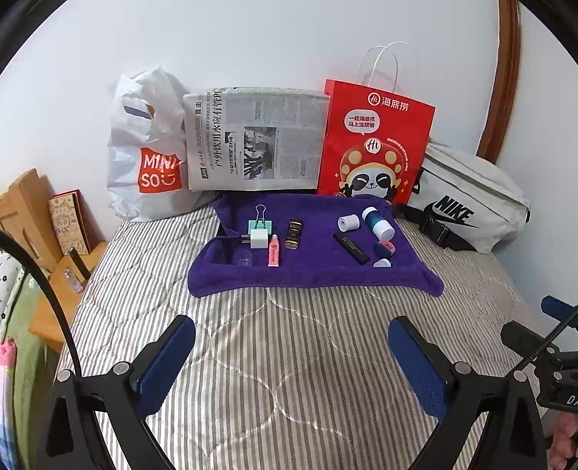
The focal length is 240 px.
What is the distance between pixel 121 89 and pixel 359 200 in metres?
0.499

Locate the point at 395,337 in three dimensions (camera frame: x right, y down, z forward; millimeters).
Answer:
(51, 49, 98)

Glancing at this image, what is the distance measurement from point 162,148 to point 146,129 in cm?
5.0

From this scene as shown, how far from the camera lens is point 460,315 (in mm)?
304

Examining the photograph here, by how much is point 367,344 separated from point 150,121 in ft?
1.425

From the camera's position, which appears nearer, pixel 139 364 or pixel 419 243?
pixel 139 364

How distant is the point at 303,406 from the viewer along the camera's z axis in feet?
0.679

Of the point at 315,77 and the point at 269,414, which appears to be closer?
the point at 269,414

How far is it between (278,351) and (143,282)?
0.775 feet

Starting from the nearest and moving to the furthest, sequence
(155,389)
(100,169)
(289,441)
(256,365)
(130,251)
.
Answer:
1. (155,389)
2. (289,441)
3. (256,365)
4. (130,251)
5. (100,169)

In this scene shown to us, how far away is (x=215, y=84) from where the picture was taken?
0.417m

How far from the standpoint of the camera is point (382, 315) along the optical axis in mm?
309

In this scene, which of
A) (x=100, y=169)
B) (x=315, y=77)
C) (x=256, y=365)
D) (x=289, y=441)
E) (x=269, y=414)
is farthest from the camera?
(x=100, y=169)

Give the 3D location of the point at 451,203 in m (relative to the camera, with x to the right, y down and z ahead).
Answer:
(0.369, -0.078, 0.446)

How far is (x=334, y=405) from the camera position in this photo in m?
0.208

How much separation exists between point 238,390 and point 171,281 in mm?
198

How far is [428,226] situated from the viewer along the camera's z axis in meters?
0.465

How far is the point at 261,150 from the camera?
17.03 inches

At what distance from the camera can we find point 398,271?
0.334m

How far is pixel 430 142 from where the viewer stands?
44.7 centimetres

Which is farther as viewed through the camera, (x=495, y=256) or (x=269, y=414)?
(x=495, y=256)

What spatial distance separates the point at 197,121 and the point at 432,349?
45.1 cm

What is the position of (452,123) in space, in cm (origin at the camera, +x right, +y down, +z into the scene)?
(45.8, -32.6, 49.9)
